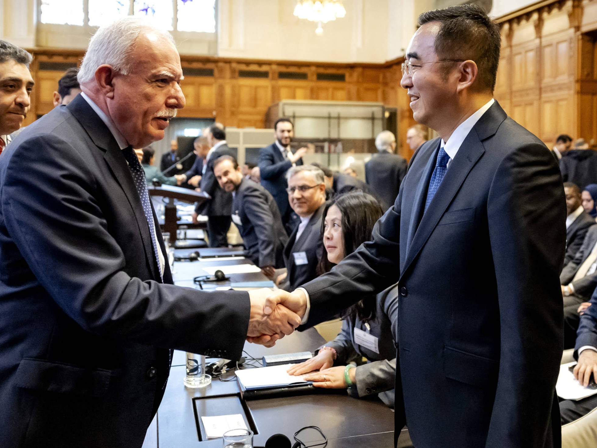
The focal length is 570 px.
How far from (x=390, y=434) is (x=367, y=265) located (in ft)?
1.66

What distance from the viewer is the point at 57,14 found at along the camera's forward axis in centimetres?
1272

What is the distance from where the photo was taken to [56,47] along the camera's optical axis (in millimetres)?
12519

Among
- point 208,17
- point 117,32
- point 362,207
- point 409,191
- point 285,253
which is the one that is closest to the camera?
point 117,32

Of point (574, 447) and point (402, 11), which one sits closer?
point (574, 447)

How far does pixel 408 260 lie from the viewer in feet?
4.74

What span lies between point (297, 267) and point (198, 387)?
1884 millimetres

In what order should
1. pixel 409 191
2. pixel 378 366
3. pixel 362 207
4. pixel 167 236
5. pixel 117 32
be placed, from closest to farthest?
pixel 117 32 → pixel 409 191 → pixel 378 366 → pixel 362 207 → pixel 167 236

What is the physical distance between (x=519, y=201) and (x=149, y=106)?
88 centimetres

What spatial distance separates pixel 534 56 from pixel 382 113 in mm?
4165

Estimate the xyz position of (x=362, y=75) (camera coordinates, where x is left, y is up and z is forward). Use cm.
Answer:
(-152, 353, 1372)

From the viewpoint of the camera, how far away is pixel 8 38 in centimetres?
1211

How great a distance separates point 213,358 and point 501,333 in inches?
57.2

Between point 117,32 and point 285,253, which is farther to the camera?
point 285,253

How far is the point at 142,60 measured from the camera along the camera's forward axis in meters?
1.37

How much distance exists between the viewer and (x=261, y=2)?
13.2 m

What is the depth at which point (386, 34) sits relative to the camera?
44.7ft

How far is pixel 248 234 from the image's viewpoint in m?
5.39

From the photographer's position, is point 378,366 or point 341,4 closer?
point 378,366

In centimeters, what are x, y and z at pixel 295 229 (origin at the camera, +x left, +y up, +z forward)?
(3, -4, 452)

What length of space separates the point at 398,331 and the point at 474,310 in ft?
0.90

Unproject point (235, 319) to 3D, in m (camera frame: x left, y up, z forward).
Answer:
(0.15, -0.22, 1.33)

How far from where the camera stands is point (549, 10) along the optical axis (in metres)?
9.09
